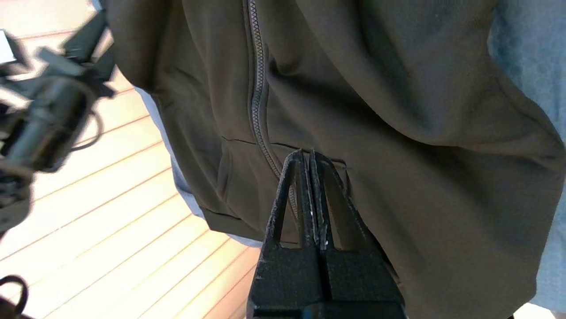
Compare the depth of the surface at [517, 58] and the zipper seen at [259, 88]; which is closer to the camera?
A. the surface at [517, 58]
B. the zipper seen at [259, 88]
A
